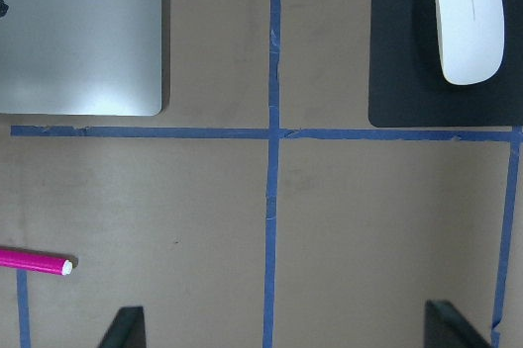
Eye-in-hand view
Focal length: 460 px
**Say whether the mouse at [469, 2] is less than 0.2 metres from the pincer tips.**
No

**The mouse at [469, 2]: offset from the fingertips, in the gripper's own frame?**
0.183 metres right / 0.159 metres up / 0.266 metres forward

